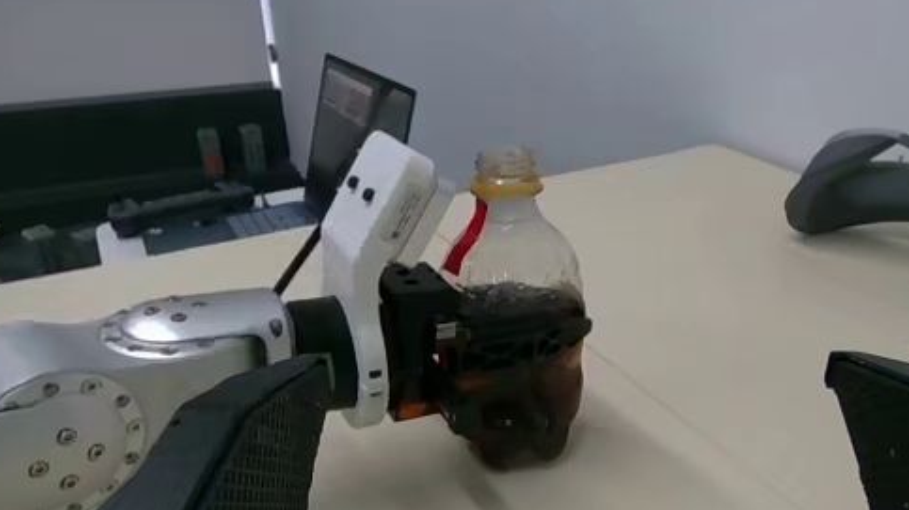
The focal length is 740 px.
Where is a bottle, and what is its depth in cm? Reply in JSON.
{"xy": [512, 268], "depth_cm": 31.6}
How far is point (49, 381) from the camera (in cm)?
21.8
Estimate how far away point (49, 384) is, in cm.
22.0
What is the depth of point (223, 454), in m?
0.068
